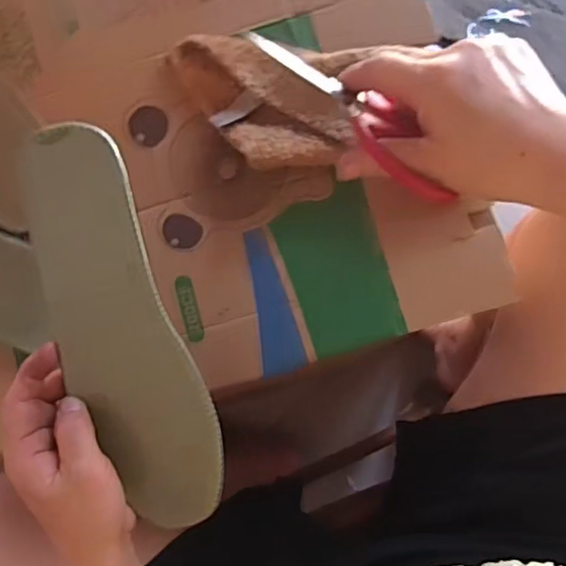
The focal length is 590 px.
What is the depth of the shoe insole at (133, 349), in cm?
37.2
